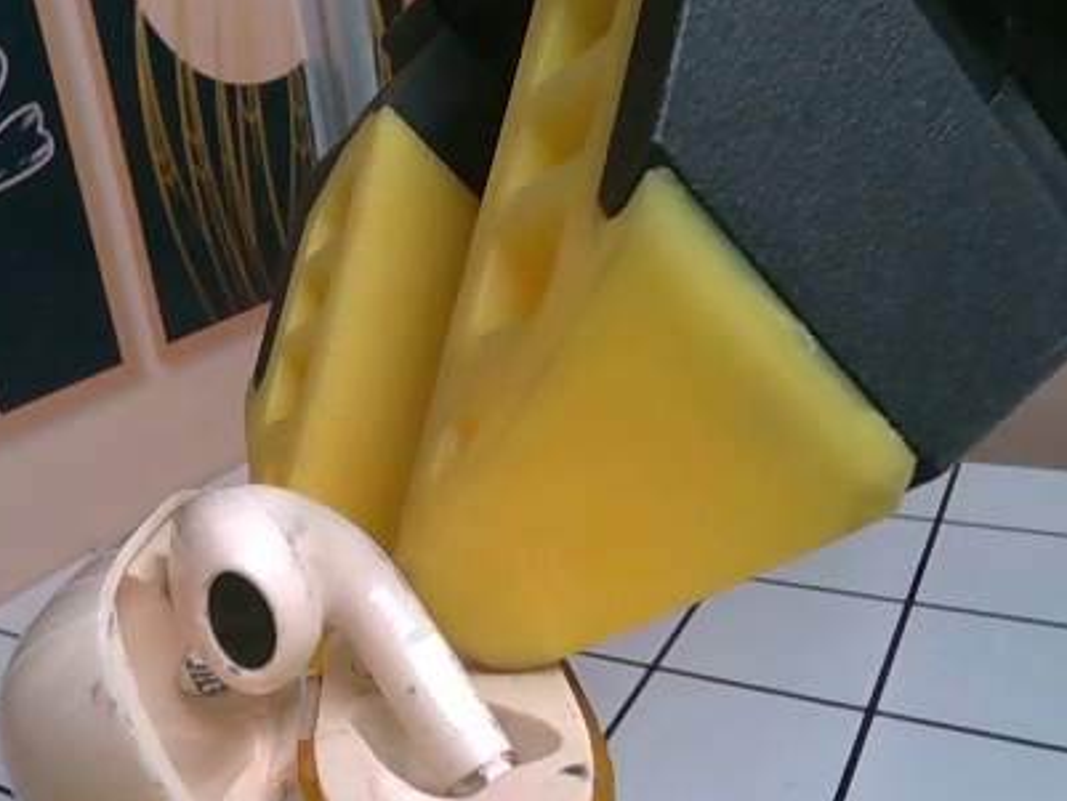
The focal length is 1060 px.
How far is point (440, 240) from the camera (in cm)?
12.4
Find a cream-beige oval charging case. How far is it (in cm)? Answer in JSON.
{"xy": [155, 773], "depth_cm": 7.0}
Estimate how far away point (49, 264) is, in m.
0.662
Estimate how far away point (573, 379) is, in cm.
7.8
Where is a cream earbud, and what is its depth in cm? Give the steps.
Location: (272, 570)
Edges: (170, 541), (485, 703)
Apparent span = √((485 - 170)² + (703 - 541)²) = 354 px
True span ≈ 2.6 cm
Distance from the camera = focal length · true span / apparent span = 1060 · 2.6 / 354 = 7.8 cm
